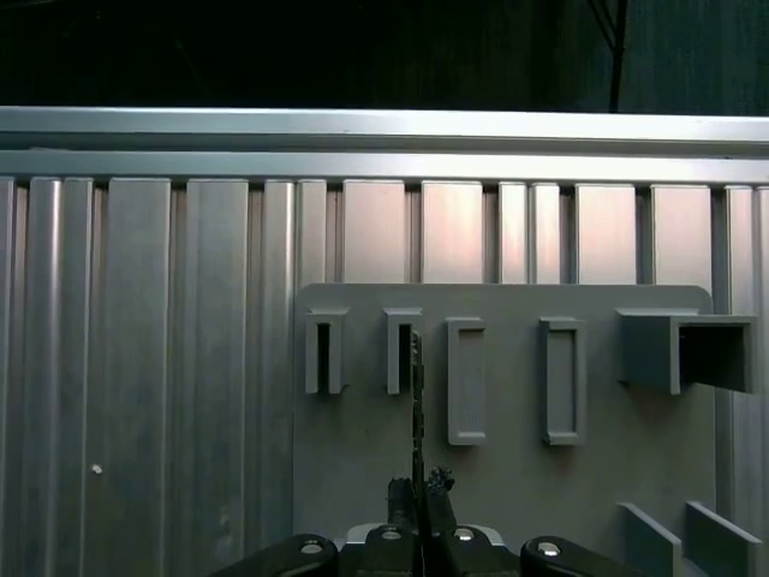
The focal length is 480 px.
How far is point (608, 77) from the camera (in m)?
1.071
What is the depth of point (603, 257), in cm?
24.1
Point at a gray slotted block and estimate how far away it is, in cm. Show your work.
Position in the image: (644, 456)
Opposite edges: (295, 418), (713, 422)
Apparent span = sqrt((713 - 295)**2 + (422 - 418)**2) = 418 px
True span ~ 20.7 cm
Depth = focal length * true span / apparent span = 480 * 20.7 / 418 = 23.8 cm
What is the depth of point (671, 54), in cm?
108.4
